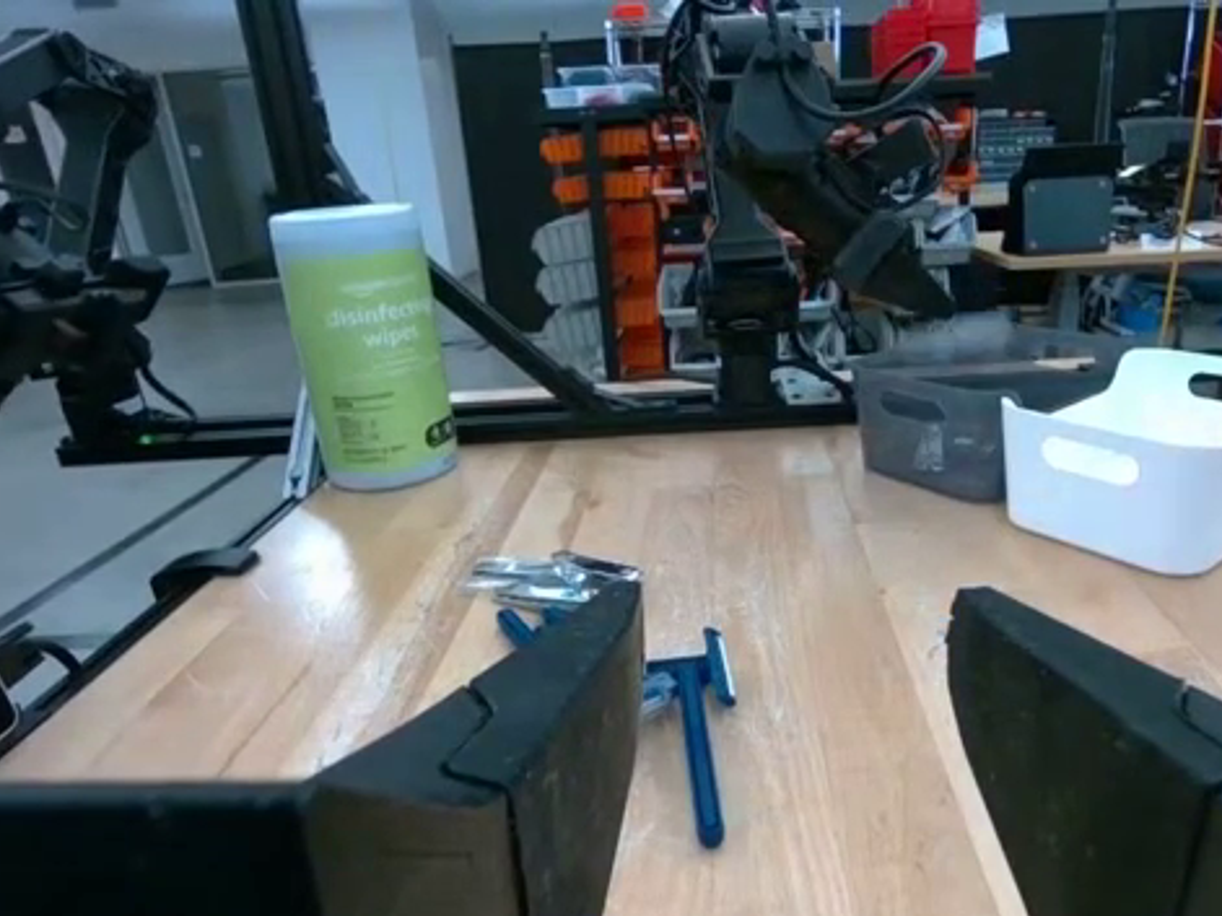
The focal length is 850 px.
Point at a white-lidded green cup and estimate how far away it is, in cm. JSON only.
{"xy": [346, 247], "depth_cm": 58.8}
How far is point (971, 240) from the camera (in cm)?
234.8
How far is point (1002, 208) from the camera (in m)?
2.488
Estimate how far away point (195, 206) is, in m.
4.673
